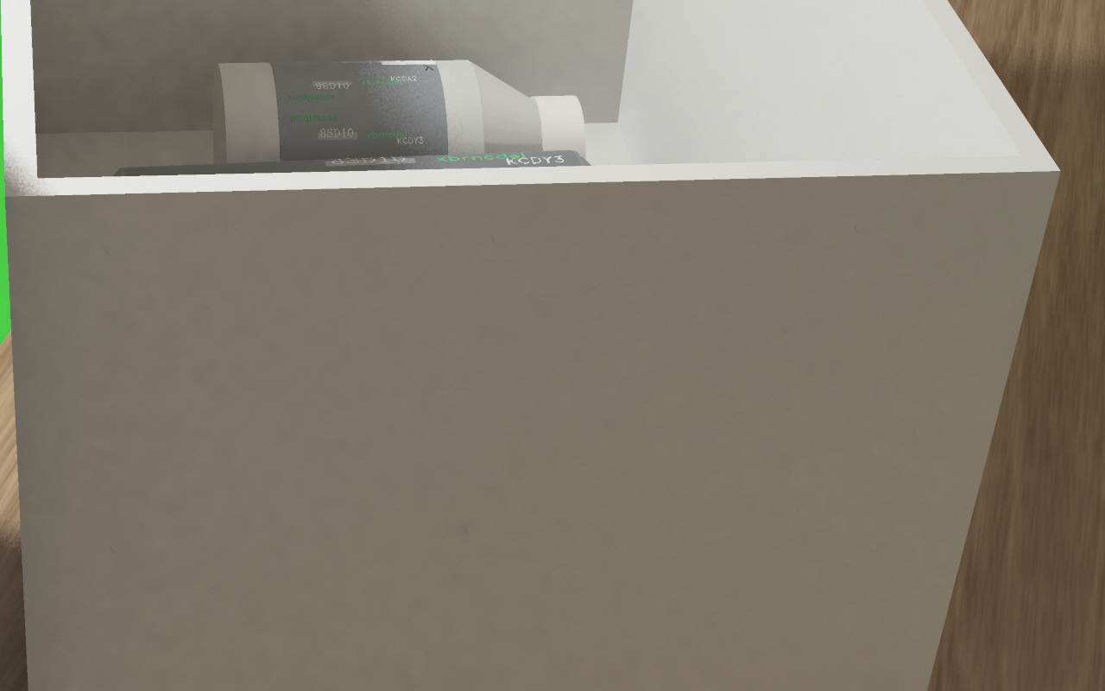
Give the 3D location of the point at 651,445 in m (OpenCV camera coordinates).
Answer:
(0.020, 0.020, 0.488)

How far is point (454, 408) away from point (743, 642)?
9.8cm

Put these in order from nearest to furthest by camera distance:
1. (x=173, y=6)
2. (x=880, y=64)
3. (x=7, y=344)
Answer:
(x=880, y=64) → (x=7, y=344) → (x=173, y=6)

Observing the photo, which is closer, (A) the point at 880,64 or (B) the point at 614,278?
(B) the point at 614,278

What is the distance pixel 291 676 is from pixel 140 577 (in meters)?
0.044

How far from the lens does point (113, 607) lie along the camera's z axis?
19.15 inches

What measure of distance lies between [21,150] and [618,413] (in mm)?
128

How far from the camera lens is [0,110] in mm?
770

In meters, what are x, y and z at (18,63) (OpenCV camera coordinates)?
(-0.103, -0.054, 0.462)

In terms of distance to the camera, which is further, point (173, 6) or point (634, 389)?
point (173, 6)

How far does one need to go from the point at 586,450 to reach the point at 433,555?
0.039 metres

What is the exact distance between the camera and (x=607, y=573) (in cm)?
50.7

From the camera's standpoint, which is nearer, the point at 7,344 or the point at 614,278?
the point at 614,278

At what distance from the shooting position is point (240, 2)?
740 millimetres

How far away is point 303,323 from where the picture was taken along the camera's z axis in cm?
45.3

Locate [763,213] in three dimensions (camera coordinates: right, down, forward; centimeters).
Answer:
(4.0, -2.5, 45.8)

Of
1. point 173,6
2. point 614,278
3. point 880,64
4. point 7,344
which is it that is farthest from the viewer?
point 173,6

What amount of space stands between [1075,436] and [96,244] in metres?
0.342

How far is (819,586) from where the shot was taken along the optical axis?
0.521 metres

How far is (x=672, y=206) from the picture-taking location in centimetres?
45.3

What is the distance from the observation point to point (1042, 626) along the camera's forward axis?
61.5cm

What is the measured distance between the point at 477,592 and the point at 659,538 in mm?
40

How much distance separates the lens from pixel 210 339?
1.480ft
